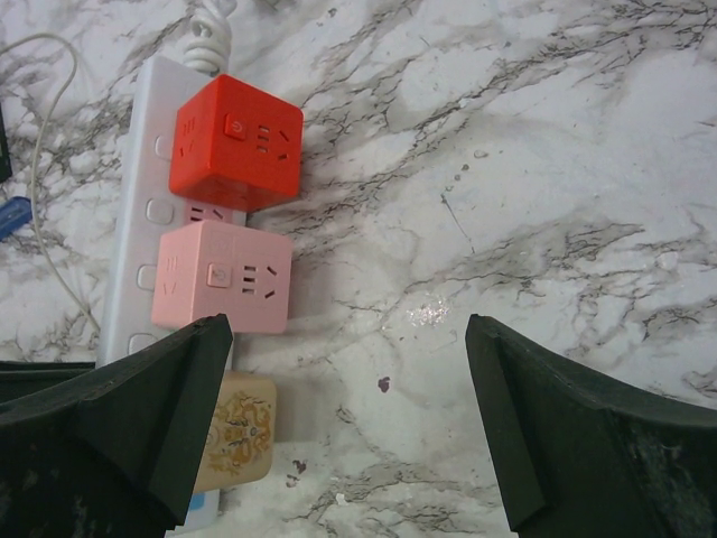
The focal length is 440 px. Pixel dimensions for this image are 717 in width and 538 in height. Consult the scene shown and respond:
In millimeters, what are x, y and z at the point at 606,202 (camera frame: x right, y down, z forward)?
(138, -39, 245)

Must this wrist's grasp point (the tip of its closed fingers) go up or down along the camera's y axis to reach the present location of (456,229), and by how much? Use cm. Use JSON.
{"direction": "up", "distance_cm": 4.6}

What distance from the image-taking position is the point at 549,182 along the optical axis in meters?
0.258

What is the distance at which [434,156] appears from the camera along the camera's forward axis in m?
0.285

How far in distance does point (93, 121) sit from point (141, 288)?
0.806 feet

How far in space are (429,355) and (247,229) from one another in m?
0.131

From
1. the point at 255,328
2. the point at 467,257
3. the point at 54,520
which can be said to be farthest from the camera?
the point at 467,257

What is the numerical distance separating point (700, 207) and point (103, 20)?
0.526 m

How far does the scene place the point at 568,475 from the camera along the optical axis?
0.253 ft

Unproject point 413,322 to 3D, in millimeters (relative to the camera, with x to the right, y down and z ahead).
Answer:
(32, 31, 273)

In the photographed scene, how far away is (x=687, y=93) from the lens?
0.239 m

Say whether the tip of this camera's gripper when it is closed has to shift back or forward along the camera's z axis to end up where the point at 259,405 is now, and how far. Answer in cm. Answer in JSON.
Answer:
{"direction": "forward", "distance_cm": 10.2}

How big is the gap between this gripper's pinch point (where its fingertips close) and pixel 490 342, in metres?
0.049

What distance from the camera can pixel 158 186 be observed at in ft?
0.899

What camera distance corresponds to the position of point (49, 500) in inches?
2.71

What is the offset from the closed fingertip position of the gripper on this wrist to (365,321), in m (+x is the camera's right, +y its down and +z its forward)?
(0.008, 0.012, 0.135)

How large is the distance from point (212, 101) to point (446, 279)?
0.170m

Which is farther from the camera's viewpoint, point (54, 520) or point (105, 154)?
point (105, 154)

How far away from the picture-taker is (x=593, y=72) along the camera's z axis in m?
0.259

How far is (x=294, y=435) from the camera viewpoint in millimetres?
289

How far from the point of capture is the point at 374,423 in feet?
0.892

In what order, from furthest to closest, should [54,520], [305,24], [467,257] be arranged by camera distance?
[305,24], [467,257], [54,520]

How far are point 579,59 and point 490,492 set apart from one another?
10.19 inches

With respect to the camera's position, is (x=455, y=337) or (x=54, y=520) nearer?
(x=54, y=520)

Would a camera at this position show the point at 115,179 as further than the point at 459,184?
Yes

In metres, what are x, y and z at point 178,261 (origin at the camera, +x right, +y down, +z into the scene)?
(-0.102, -0.006, 0.243)

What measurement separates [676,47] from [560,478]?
10.70 inches
